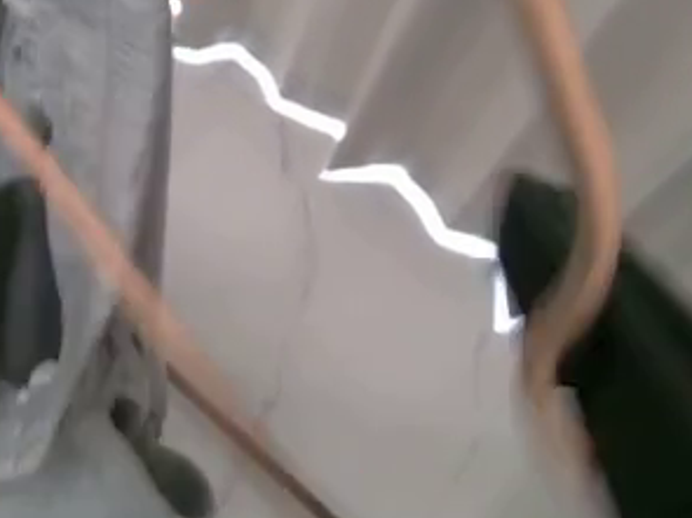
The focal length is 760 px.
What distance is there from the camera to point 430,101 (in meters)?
1.321

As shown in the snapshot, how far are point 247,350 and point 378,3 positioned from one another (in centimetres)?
60.3

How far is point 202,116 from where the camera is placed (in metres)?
1.440

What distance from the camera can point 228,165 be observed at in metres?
1.401

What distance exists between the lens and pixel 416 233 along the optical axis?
146.5cm

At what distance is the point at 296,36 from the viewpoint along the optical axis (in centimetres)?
138.4

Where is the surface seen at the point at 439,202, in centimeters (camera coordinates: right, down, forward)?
(16.3, -10.5, 145.0)

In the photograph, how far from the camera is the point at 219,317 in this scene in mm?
1243

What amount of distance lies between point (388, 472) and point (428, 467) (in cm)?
6.6

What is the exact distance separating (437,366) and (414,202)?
1.054ft

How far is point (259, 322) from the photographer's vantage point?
1.263 m

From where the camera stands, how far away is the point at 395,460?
1.223m

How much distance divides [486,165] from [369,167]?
23.4 centimetres

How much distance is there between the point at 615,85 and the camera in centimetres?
112.3

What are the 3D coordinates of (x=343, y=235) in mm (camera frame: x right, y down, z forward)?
(-11, -43, 1408)

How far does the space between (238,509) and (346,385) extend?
0.269 metres

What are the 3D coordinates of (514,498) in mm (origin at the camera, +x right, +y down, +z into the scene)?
(251, 368, 1256)

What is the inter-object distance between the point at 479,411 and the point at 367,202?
1.386 ft
